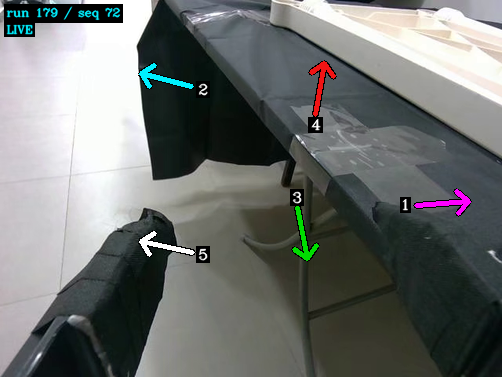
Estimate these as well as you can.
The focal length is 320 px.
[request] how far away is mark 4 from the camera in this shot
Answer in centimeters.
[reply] 41.7
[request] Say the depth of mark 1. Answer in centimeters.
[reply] 21.2
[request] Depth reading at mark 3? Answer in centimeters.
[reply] 70.9
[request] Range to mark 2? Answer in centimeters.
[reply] 78.0
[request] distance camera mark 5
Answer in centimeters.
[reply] 8.2
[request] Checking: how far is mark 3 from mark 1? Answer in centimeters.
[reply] 51.9
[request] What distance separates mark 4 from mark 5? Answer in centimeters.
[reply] 39.8
